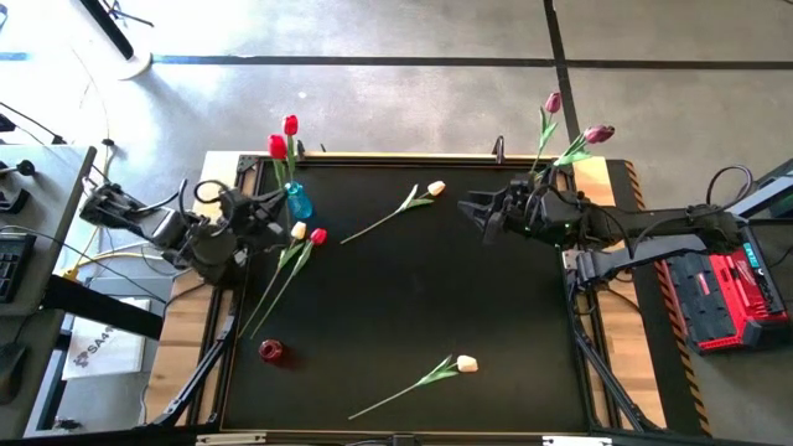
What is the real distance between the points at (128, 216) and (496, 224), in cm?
65.6
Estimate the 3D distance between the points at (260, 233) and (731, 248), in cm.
86.9
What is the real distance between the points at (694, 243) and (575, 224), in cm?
30.2
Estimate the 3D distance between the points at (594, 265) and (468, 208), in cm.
36.2
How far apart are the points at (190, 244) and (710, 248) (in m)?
0.920
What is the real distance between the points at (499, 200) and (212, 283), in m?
0.671
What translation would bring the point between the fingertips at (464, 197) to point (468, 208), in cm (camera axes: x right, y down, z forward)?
0.4, 2.3, -3.2
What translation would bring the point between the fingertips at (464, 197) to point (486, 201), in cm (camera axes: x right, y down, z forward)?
4.7, 0.7, 1.0
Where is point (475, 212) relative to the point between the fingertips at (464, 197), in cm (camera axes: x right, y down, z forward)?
1.5, 3.1, -3.9
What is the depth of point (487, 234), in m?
0.694
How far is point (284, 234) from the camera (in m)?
0.718
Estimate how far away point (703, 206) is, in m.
0.687
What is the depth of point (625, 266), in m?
0.864
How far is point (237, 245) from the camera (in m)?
0.729
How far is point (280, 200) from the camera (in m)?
0.788
